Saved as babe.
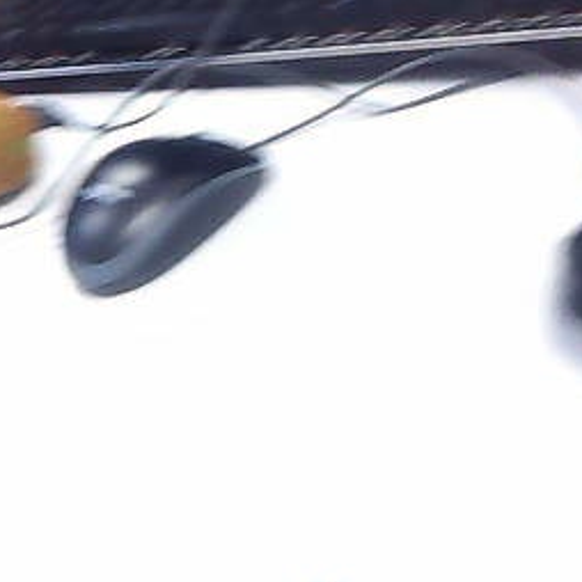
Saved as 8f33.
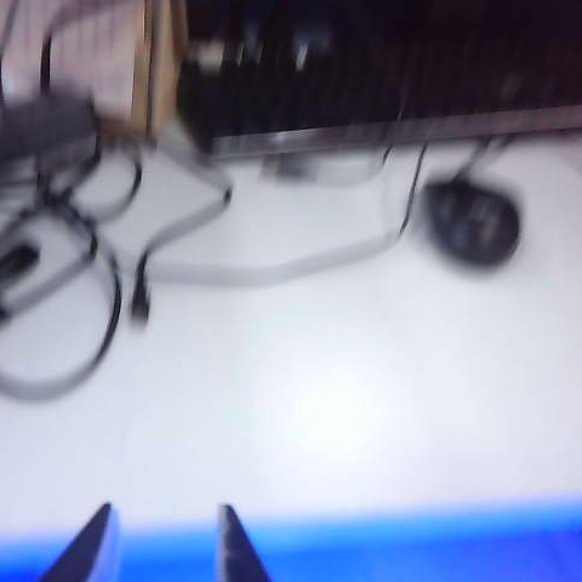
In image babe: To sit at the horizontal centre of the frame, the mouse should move right.
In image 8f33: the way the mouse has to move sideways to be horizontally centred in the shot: left.
